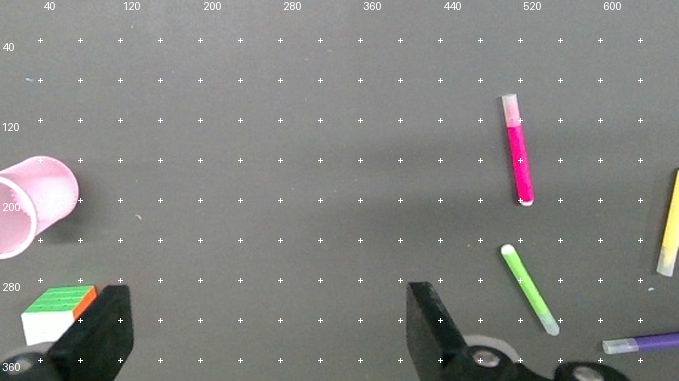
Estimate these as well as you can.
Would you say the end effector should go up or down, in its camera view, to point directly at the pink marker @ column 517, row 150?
up
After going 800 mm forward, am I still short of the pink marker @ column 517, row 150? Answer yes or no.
no
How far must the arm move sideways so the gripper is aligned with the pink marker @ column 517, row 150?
254 mm to the right
